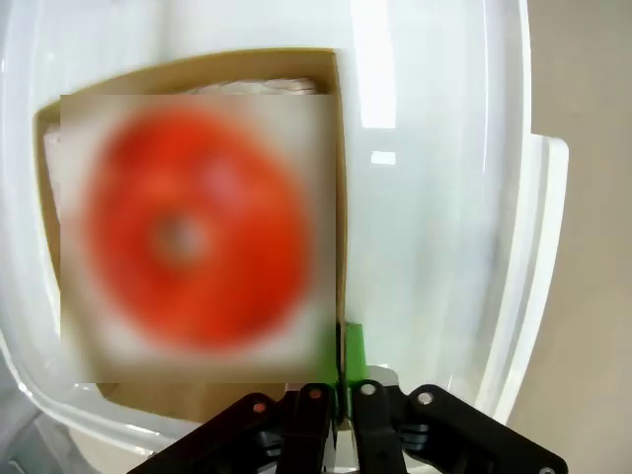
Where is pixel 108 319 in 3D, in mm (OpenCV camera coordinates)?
(-89, 33, 133)

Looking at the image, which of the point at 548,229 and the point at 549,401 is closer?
the point at 548,229

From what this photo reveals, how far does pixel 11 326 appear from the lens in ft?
0.56

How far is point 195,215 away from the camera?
0.12 m

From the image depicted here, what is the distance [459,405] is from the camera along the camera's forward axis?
0.09m

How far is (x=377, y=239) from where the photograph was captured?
140mm

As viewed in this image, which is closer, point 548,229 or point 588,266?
point 548,229

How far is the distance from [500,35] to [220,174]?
0.12m

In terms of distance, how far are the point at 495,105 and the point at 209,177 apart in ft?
0.36

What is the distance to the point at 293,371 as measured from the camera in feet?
0.44

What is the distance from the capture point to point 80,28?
0.13m

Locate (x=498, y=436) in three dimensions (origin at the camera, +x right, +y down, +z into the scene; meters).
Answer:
(0.048, 0.051, 0.076)

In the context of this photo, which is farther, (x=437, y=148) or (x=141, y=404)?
(x=141, y=404)

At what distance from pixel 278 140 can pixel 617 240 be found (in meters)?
0.17

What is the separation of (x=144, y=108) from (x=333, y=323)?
0.11m

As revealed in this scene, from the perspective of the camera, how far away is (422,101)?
0.12m

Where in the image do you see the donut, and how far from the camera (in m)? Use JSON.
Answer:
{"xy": [193, 232], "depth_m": 0.125}

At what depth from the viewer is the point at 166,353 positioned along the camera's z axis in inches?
5.34
